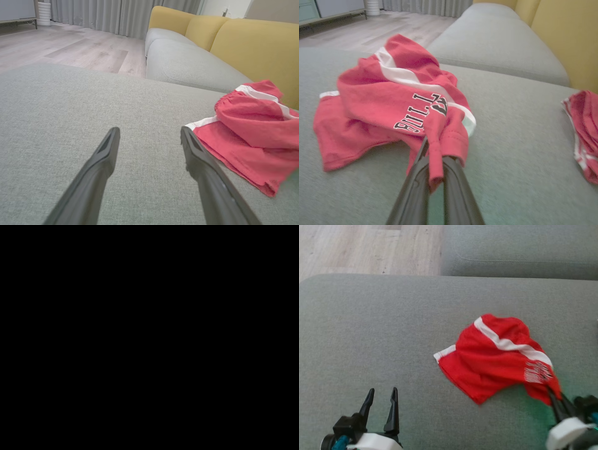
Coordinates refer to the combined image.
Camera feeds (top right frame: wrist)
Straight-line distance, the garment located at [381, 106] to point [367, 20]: 318 cm.
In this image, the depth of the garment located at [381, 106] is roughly 15 cm.
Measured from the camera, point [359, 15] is 284 cm away.
